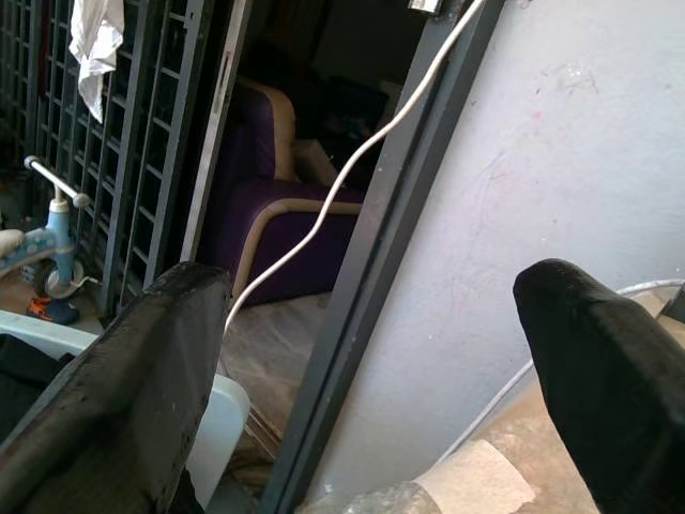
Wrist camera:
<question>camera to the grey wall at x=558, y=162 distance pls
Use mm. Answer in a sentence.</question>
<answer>It's 592 mm away.</answer>
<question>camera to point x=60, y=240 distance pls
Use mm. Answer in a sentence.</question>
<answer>It's 1418 mm away.</answer>
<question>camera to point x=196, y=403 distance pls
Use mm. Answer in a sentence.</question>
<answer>It's 82 mm away.</answer>
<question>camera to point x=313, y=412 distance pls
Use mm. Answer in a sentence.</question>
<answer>It's 861 mm away.</answer>
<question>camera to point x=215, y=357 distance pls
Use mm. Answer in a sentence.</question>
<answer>It's 95 mm away.</answer>
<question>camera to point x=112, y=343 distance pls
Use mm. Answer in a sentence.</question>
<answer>It's 64 mm away.</answer>
